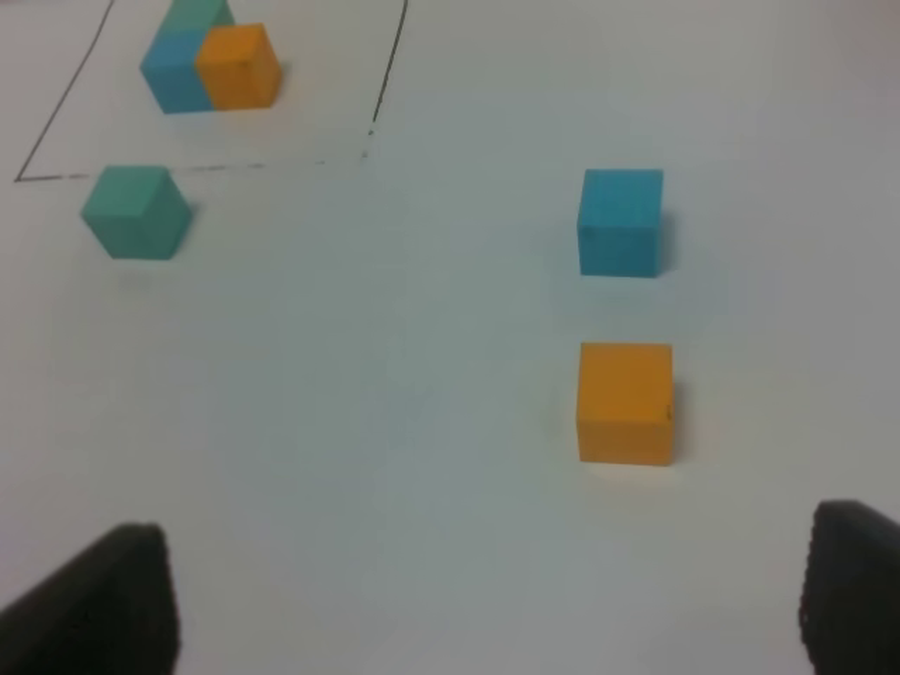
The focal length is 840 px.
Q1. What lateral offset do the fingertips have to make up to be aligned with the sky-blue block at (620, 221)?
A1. About 8.0 centimeters right, I think.

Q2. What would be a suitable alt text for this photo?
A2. Green, blue and orange blocks sit on a pale surface with thin black lines, seen between two dark, blurry gripper fingers.

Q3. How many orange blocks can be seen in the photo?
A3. There are two orange blocks.

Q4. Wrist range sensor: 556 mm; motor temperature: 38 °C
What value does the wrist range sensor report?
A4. The wrist range sensor reports 556 mm.

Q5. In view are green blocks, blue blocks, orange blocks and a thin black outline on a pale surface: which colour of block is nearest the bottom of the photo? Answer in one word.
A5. Orange

